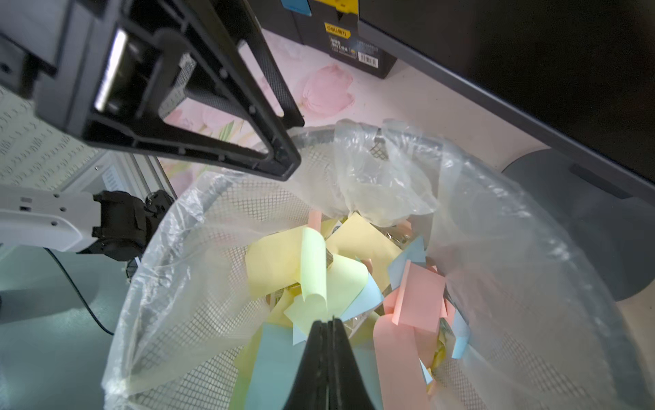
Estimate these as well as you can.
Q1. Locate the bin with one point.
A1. x=198, y=277

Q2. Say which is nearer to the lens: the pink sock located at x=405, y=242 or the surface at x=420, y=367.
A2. No pink sock in view

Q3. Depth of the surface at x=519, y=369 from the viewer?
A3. Roughly 0.135 m

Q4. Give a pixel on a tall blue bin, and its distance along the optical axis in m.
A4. Not in frame

